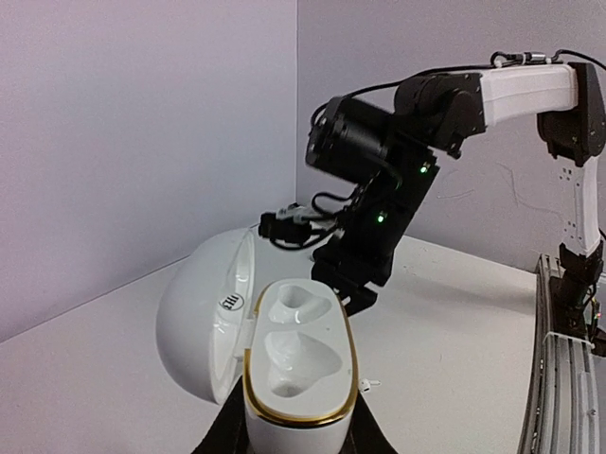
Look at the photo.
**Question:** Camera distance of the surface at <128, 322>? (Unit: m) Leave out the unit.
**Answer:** 0.484

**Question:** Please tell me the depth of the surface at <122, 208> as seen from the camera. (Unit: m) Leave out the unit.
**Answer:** 0.574

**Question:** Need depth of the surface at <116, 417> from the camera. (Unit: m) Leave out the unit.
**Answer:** 0.309

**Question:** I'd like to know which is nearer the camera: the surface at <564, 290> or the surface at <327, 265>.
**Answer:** surface at <327, 265>

